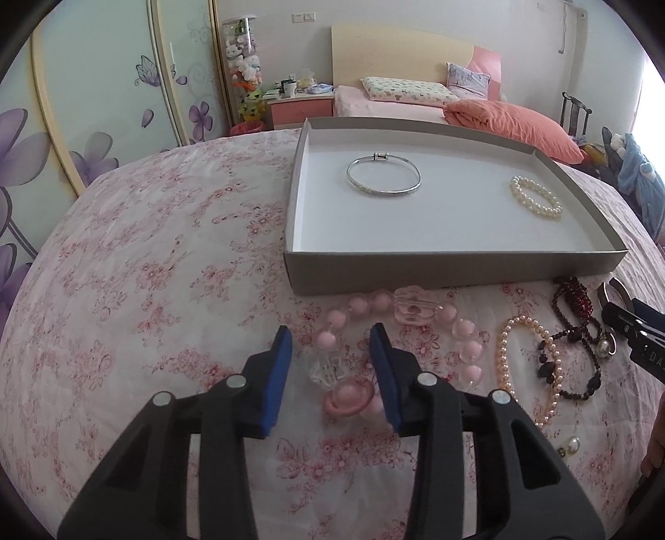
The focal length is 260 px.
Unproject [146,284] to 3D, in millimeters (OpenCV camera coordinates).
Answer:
(-135, 10, 150)

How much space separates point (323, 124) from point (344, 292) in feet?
0.67

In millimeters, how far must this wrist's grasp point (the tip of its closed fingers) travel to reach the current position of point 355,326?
14

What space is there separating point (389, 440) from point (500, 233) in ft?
0.57

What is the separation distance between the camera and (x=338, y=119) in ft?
0.81

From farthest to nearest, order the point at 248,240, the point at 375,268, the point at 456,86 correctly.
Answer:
1. the point at 456,86
2. the point at 248,240
3. the point at 375,268

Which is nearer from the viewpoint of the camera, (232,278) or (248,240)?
(232,278)

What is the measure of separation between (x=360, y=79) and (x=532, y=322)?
208.7 centimetres

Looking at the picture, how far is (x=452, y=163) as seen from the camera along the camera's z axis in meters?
0.24

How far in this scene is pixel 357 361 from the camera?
0.12 meters

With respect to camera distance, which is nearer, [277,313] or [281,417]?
[281,417]

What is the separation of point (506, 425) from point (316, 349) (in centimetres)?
9.2

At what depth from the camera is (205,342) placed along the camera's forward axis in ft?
0.41

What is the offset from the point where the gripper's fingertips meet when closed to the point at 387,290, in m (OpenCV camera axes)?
(0.031, -0.024, 0.009)

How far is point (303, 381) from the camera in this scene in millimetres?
113

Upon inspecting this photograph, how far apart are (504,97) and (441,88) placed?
2.717ft

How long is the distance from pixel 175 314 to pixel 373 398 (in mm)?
123

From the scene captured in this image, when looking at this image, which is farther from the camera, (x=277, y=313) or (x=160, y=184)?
(x=160, y=184)

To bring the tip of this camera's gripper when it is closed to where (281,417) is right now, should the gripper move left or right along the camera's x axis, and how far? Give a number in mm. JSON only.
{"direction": "left", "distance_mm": 23}

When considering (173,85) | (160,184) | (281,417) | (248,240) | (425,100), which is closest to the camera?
(281,417)

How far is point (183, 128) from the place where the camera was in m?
1.10

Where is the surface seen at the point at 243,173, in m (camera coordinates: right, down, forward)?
(-0.089, -0.098, 0.235)

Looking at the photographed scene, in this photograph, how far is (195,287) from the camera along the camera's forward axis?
14.8cm

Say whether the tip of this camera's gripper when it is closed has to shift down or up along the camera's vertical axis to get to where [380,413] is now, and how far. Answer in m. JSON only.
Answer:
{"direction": "down", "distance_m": 0.028}

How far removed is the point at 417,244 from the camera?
0.17 m

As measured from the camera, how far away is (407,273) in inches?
5.02

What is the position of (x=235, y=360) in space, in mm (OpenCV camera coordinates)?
(-50, 46, 119)
